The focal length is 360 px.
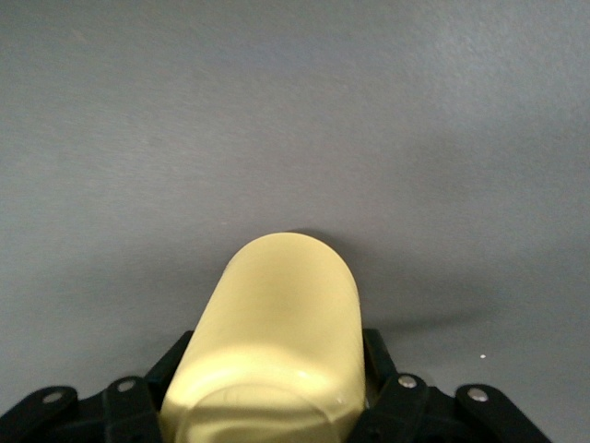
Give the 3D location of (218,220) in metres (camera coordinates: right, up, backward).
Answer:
(-0.039, 0.001, -0.174)

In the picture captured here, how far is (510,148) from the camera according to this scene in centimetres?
16.0

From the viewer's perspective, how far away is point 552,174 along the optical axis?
16.1 centimetres

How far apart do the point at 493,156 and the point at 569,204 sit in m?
0.042

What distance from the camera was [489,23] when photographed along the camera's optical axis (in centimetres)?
15.2

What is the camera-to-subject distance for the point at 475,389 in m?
0.103

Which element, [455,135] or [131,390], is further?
[455,135]

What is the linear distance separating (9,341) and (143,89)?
15.6 centimetres

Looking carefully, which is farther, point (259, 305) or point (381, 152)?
point (381, 152)

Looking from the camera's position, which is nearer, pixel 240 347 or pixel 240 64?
pixel 240 347

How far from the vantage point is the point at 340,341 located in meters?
0.123

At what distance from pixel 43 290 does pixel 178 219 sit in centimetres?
8.5

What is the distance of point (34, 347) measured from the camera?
0.634 ft

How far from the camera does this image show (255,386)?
102mm

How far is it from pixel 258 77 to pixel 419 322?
0.140 meters

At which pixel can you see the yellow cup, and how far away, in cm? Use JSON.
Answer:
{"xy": [277, 341], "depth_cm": 11.1}

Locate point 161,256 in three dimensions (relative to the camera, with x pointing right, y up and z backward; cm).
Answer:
(-6.8, -1.7, -17.9)

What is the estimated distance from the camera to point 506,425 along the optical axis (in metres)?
0.090
